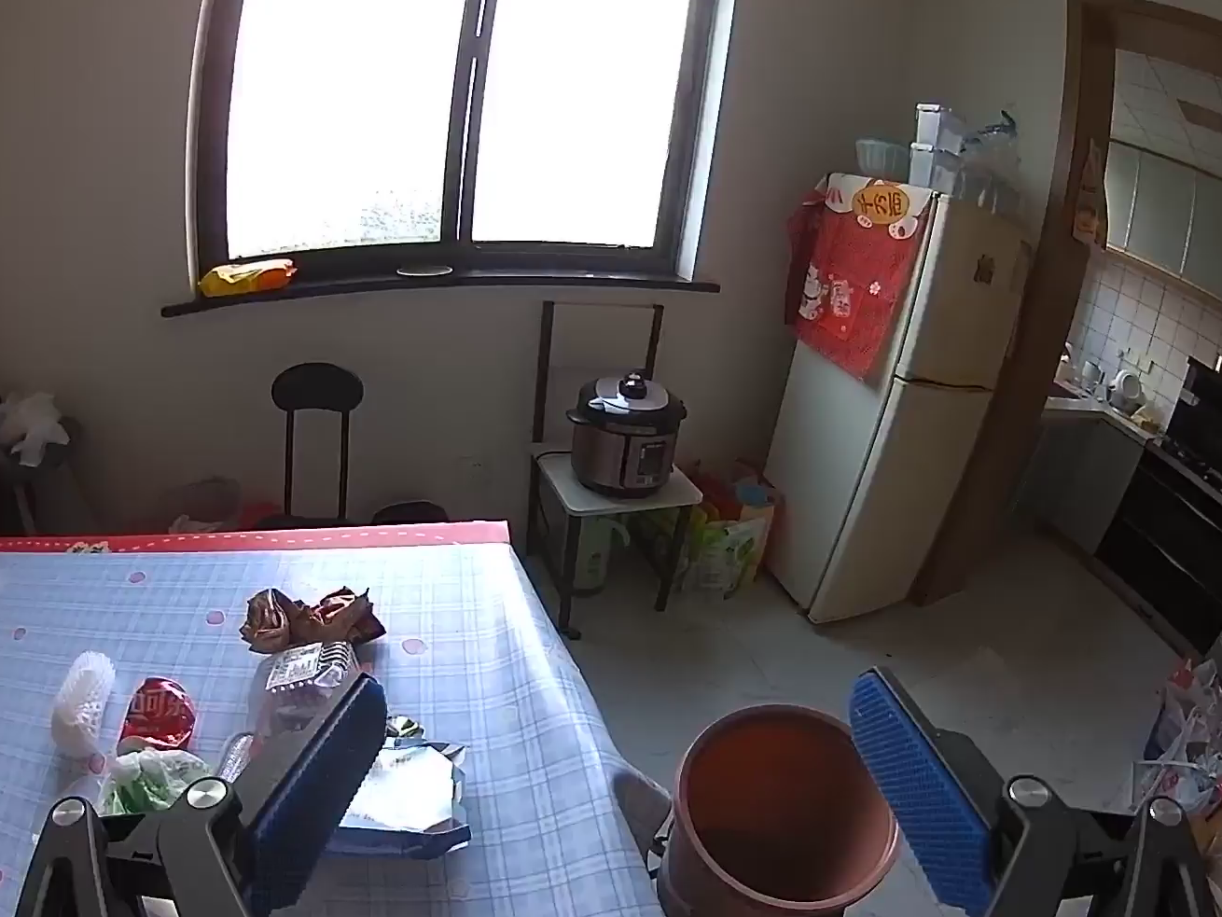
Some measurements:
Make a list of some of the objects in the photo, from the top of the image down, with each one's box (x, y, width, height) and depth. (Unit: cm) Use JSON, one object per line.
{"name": "clear plastic container", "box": [915, 104, 52, 51], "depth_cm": 106.9}
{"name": "clear plastic container", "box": [856, 138, 54, 44], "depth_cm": 129.1}
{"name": "clear plastic container", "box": [953, 162, 68, 55], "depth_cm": 116.0}
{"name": "white refrigerator", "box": [765, 197, 265, 426], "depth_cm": 151.9}
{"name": "yellow snack bag", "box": [199, 259, 97, 38], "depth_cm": 112.1}
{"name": "black chair", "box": [256, 363, 108, 168], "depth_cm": 122.8}
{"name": "electric pressure cooker", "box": [567, 371, 120, 127], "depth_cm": 139.5}
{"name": "black chair", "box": [371, 500, 80, 26], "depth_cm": 164.6}
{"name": "crumpled brown paper bag", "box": [240, 587, 146, 67], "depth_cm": 49.7}
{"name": "red snack package", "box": [120, 677, 75, 73], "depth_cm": 42.5}

